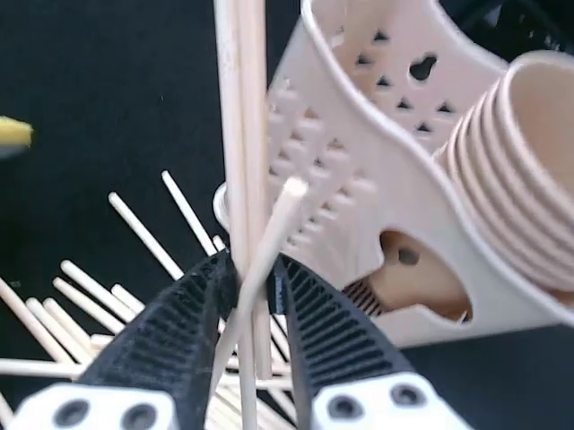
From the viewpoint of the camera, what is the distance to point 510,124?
0.120 metres

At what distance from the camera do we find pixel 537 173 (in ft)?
0.378

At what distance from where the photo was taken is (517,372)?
295mm

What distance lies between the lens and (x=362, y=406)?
7.4cm

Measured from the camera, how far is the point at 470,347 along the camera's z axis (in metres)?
0.291

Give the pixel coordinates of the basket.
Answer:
(359, 179)

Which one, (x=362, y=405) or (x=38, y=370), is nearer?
(x=362, y=405)

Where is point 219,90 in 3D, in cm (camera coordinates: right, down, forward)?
(-4.8, -9.3, 31.3)

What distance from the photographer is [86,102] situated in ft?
0.896

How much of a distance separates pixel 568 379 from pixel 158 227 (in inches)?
12.66

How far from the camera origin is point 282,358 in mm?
245

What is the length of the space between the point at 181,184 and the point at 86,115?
0.253ft

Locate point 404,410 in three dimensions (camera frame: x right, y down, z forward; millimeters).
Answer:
(22, 36, 73)

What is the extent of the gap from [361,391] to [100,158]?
0.774ft

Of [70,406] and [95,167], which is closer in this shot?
[70,406]

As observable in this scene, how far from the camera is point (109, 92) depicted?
28.2 cm

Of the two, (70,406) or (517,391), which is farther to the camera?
(517,391)

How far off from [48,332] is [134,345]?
155 millimetres
